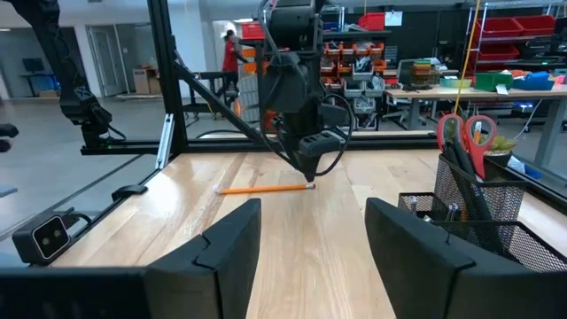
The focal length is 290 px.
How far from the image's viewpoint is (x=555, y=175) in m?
2.387

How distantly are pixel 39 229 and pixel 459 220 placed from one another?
1.734ft

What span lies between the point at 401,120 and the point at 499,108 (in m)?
1.304

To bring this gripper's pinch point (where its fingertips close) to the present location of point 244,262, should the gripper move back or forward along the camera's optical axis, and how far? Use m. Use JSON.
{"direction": "back", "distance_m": 0.030}

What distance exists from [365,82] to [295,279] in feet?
6.835

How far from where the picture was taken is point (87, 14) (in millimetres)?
4481

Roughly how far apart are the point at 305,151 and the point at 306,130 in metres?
0.059

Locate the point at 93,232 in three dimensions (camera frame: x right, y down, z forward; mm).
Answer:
(-288, 108, 427)

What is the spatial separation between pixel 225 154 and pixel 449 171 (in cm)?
52.8

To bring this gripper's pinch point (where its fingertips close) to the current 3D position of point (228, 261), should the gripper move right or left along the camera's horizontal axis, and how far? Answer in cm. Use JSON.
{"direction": "left", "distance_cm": 2.3}

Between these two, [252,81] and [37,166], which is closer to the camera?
[252,81]

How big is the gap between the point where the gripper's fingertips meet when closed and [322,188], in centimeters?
44.4

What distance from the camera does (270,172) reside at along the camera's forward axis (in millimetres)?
624

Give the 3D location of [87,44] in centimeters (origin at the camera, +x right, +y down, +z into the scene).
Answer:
(-321.3, -189.1, 460.5)

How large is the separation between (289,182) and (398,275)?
49.7cm

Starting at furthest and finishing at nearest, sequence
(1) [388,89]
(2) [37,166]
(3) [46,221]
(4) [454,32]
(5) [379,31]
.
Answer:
(4) [454,32]
(2) [37,166]
(1) [388,89]
(5) [379,31]
(3) [46,221]

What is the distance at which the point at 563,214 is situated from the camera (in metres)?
0.429

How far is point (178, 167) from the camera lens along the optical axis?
673 mm

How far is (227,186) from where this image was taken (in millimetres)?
563

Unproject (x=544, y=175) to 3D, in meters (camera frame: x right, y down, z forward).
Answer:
(2.203, 0.127, 2.397)

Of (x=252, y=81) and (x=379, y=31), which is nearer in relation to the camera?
(x=379, y=31)

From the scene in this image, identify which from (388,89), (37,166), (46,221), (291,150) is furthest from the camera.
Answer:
(37,166)

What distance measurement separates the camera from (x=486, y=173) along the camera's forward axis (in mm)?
389

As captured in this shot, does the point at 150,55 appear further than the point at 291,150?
Yes

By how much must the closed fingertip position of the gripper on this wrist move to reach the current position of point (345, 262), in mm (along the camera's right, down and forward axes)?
(65, 107, 242)

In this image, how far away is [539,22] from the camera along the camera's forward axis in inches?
139.37

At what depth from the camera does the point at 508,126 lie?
3606mm
